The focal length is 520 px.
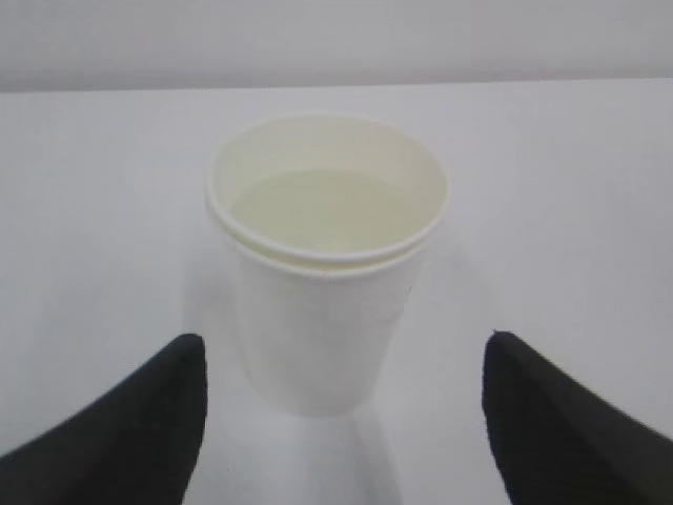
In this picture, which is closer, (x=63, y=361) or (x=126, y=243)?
(x=63, y=361)

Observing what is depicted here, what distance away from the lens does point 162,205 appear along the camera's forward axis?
27.0 cm

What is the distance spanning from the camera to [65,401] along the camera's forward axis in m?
0.18

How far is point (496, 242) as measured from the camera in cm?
26.9

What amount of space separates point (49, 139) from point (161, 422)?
0.28 meters

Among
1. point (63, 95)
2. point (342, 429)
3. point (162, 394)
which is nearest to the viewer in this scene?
point (162, 394)

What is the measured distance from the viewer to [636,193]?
31.6 cm

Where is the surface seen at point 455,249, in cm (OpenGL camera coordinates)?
(6.0, -0.7, -26.2)

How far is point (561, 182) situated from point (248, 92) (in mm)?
224

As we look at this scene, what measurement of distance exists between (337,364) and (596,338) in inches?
4.52

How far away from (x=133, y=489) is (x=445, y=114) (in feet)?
1.13

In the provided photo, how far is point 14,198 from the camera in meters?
0.27

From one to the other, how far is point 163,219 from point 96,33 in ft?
0.62

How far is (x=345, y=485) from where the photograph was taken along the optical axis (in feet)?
0.55

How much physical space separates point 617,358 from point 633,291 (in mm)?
46

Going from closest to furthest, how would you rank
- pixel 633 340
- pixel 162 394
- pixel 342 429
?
pixel 162 394, pixel 342 429, pixel 633 340

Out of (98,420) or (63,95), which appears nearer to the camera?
(98,420)

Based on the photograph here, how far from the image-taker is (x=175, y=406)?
3.64 inches

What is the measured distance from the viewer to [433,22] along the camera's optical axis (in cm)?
41.3

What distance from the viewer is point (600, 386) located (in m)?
0.20

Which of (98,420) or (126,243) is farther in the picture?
(126,243)

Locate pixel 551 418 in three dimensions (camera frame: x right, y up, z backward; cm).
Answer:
(3.4, -2.9, -8.3)

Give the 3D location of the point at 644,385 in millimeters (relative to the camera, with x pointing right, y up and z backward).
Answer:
(122, -60, -207)
